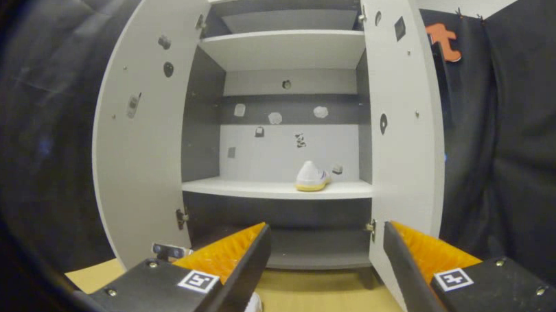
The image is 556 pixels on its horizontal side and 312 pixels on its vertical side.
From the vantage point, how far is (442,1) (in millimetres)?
943

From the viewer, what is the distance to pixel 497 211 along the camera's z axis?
2.209 ft

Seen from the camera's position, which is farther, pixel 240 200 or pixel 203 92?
pixel 240 200

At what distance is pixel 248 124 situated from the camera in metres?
0.771

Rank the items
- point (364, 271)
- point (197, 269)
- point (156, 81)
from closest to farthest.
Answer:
1. point (197, 269)
2. point (156, 81)
3. point (364, 271)

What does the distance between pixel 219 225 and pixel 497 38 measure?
1.651 m

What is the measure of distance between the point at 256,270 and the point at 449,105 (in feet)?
3.476

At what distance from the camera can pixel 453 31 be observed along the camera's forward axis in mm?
693

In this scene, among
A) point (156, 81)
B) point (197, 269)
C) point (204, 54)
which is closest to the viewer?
point (197, 269)

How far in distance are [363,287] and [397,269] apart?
48.4cm

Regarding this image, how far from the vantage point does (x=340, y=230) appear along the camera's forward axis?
661 millimetres

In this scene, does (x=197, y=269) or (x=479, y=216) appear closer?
(x=197, y=269)

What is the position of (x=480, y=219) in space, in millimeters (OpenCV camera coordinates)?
(1013, 430, 742)

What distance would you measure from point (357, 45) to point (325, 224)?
66.8 centimetres

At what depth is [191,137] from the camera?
0.581m

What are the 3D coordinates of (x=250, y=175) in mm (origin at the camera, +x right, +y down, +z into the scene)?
(-101, 81, 782)

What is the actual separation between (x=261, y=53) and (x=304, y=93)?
0.221 m

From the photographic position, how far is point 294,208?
739 millimetres

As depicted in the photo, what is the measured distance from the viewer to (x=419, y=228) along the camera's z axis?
21.4 cm

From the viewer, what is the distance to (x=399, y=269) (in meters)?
0.098

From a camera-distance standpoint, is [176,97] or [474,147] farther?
[474,147]

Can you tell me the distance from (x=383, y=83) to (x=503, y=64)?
1018 mm

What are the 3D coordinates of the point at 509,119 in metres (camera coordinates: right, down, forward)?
(1.075, -0.165, 0.591)
